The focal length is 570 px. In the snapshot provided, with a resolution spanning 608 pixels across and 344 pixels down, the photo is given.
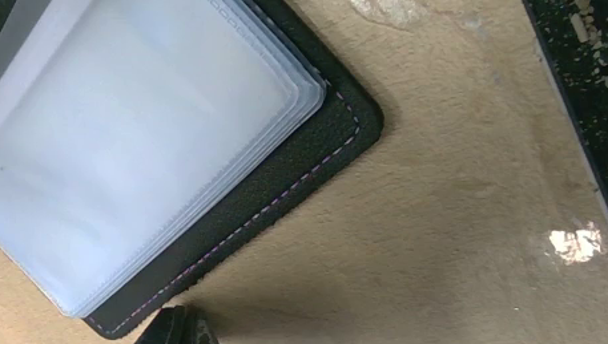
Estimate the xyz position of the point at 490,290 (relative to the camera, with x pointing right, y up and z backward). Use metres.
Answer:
(0.036, -0.024, -0.117)

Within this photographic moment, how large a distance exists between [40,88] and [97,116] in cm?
1.5

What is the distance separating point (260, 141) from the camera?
0.369ft

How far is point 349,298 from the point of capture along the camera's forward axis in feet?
0.418

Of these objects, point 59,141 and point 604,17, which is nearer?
point 604,17

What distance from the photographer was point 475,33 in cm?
9.9

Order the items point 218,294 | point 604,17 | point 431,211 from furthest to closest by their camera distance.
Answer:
point 218,294 > point 431,211 > point 604,17

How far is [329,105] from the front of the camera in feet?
0.354

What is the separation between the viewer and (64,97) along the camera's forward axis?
0.393 ft

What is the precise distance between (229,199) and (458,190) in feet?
0.150

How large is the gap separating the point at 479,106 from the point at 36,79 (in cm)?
8.9

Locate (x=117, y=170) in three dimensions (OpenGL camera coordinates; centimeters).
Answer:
(-4.2, 0.0, -12.4)

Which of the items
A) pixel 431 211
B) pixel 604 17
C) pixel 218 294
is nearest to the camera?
pixel 604 17

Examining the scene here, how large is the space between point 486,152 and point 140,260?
79 millimetres

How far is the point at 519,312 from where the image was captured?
0.117m

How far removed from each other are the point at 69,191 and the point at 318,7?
0.071 metres

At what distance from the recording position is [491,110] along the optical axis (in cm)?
10.3

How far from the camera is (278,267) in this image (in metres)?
0.130

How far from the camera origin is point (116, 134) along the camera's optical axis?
0.120m

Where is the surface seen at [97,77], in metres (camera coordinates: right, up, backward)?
(-0.043, 0.020, -0.116)

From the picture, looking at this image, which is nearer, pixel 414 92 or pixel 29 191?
pixel 414 92

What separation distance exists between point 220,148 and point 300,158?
0.016 m

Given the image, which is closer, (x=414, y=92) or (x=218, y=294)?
(x=414, y=92)
